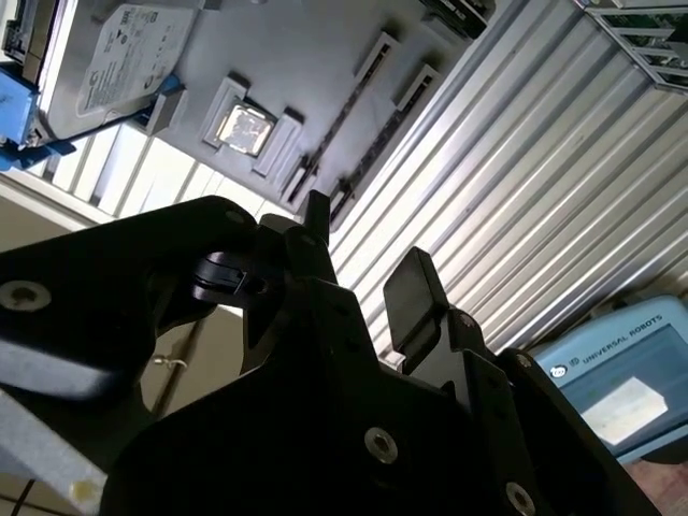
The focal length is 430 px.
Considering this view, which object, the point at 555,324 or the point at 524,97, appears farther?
the point at 555,324

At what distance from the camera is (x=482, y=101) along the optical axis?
0.325 metres

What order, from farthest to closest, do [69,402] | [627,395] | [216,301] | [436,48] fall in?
[627,395], [436,48], [216,301], [69,402]

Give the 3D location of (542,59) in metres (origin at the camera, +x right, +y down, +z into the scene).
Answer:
(0.147, -0.146, 0.311)

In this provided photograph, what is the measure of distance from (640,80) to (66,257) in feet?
1.279

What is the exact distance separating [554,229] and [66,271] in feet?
1.283

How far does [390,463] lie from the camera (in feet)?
0.201

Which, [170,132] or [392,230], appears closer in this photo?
[170,132]

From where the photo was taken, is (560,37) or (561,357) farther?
(561,357)

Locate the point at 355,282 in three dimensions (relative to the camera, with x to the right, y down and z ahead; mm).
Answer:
(12, 24, 410)

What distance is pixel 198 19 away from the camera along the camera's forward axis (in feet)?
0.957

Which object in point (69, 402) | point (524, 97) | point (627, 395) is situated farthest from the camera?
point (627, 395)

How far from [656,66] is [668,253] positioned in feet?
0.607

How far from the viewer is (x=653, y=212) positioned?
37.4 cm

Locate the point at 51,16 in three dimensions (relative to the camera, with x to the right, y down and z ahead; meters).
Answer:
(-0.115, -0.094, 0.165)

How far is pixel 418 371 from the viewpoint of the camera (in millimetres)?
117

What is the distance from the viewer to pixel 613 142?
1.119 ft

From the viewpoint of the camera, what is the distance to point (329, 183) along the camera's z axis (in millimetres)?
349

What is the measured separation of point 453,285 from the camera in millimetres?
411

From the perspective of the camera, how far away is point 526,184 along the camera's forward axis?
35.9 cm

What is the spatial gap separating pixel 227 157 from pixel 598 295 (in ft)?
1.222

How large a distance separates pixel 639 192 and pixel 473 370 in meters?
0.361

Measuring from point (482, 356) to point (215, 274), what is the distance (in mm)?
71
